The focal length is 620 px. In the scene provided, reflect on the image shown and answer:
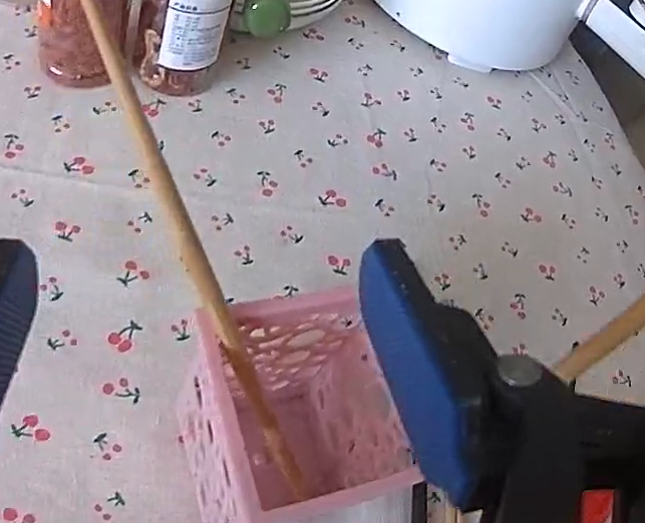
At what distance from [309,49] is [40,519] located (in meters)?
0.36

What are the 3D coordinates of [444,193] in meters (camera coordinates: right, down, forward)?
(0.082, -0.042, 0.408)

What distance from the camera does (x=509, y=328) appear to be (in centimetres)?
36.6

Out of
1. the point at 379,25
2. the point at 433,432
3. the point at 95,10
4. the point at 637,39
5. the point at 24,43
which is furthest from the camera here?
the point at 379,25

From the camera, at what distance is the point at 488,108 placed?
18.45 inches

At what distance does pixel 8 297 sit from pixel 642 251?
18.00 inches

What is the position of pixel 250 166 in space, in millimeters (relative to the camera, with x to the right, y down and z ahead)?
(-43, -57, 366)

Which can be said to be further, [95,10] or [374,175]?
[374,175]

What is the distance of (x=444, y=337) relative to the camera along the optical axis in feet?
0.32

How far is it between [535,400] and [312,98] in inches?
14.01

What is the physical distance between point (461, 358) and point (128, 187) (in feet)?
0.90

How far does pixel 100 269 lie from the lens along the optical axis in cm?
30.1

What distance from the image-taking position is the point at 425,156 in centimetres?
41.9

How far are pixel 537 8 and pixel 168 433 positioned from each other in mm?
386

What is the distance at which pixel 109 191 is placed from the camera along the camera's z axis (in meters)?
0.32

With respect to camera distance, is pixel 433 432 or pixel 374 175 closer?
pixel 433 432

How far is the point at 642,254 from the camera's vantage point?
0.44 meters

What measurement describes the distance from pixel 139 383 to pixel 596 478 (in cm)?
23.5

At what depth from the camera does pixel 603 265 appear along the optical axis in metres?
0.42

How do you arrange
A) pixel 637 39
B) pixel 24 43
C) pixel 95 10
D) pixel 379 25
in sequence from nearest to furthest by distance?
1. pixel 95 10
2. pixel 24 43
3. pixel 637 39
4. pixel 379 25

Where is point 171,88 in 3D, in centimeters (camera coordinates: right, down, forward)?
(-9.6, -10.9, 37.2)

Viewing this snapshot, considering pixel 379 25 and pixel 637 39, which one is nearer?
pixel 637 39

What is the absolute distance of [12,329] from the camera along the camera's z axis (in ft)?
0.33
